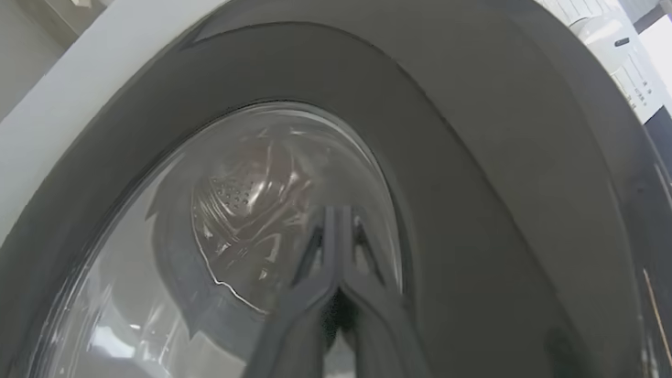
Query: How far is point (35, 49) from me, looking through this camera? Tell me briefly.
Result: Estimated at 100.1 centimeters.
Query: Which has the larger distance to the camera, point (4, 18) or point (37, 148)? Tell me briefly.
Result: Point (4, 18) is deeper.
Query: Could you estimate how far point (116, 74) is from the camera? Tell me briefly.
Result: Around 36.4 centimeters.
Query: What's the z-distance of point (49, 30) from the camera? Tell me briefly.
Result: Roughly 101.9 centimeters.
Query: Could you estimate how far point (630, 60) is from the camera? Tell me briefly.
Result: About 38.2 centimeters.
